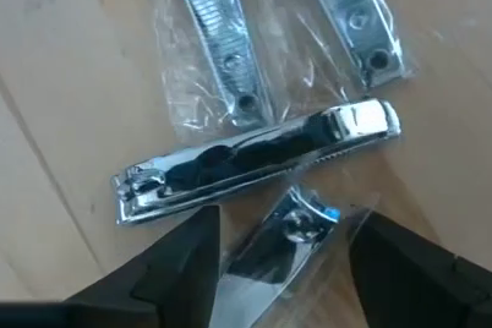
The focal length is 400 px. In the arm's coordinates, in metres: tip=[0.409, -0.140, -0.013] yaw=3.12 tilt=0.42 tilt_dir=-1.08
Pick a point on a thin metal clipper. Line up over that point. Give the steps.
Thin metal clipper: at (182, 180)
Going straight down, the gripper lands at: (291, 223)
Offset right in the picture ≈ -0.026 m
Offset up in the picture ≈ 0.012 m
Picture right, in the arm's axes = (cos(yaw), sin(yaw)) = (cos(3.12), sin(3.12)) = (-1.000, 0.022)
Picture up, in the arm's axes = (-sin(yaw), cos(yaw)) = (-0.022, -1.000)
Move = offset right × picture right + offset up × picture up = -0.026 × (-1.000, 0.022) + 0.012 × (-0.022, -1.000) = (0.026, -0.013) m
Target = tip + move = (0.409, -0.140) + (0.026, -0.013) = (0.435, -0.153) m
Length of the move = √(0.026² + (-0.013)²) = 0.029 m
Already lined up (within 0.02 m)? 0.029 ≥ 0.02, so no
